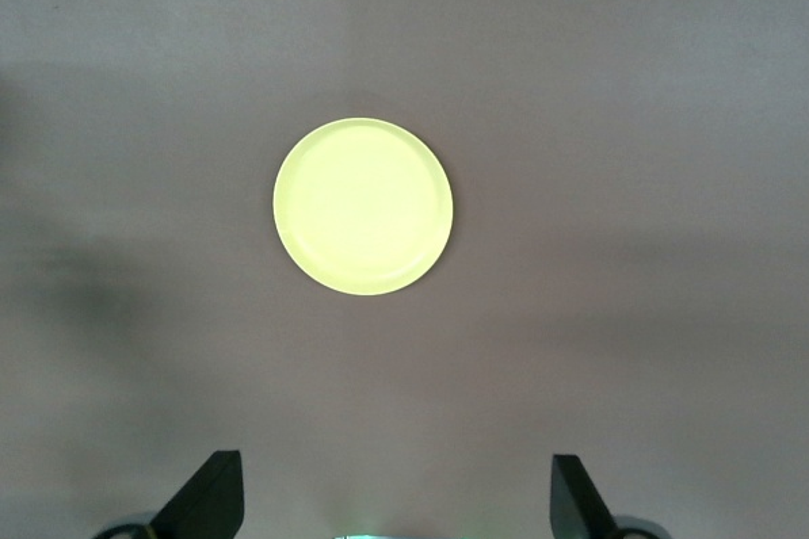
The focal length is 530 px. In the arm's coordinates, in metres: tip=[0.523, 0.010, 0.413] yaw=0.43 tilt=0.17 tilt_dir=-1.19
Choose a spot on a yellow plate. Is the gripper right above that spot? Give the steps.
Yellow plate: pixel (362, 194)
Spot straight below the gripper: (425, 225)
Offset right in the image ≈ -0.065 m
Offset up in the image ≈ 0.034 m
Image right, in the arm's axes = (cos(yaw), sin(yaw)) = (cos(0.43), sin(0.43)) = (0.909, 0.417)
Image up, in the arm's axes = (-sin(yaw), cos(yaw)) = (-0.417, 0.909)
Move = offset right * image right + offset up * image up = -0.065 * (0.909, 0.417) + 0.034 * (-0.417, 0.909) = (-0.073, 0.004) m
Target = tip + move = (0.523, 0.010) + (-0.073, 0.004) = (0.450, 0.014) m
Length of the move = sqrt((-0.073)^2 + 0.004^2) = 0.073 m
Lined up (within 0.02 m)? 0.073 >= 0.02, so no
